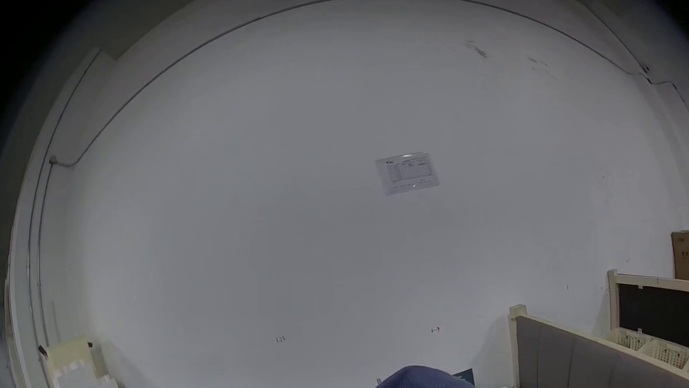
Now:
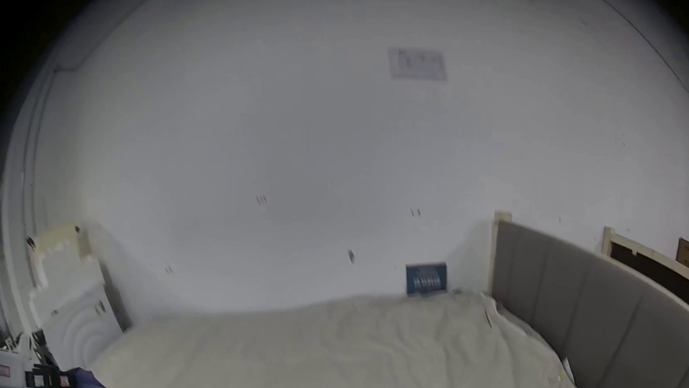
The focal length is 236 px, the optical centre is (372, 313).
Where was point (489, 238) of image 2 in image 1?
[509, 334]
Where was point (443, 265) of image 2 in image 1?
[469, 371]
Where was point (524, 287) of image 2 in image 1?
[553, 382]
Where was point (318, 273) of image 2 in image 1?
out of view
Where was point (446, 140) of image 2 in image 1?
[450, 246]
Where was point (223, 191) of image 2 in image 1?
[238, 329]
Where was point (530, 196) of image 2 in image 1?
[536, 276]
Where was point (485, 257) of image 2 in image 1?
[506, 349]
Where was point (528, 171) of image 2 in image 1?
[529, 251]
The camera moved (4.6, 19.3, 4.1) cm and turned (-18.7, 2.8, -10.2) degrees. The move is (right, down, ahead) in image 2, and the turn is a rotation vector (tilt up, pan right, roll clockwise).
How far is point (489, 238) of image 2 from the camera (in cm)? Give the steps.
Same point in image 1: (509, 334)
Lens distortion: too large to triangulate
Depth: about 91.5 cm
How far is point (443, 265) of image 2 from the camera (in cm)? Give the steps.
Same point in image 1: (469, 371)
Lens distortion: too large to triangulate
Depth: about 97.5 cm
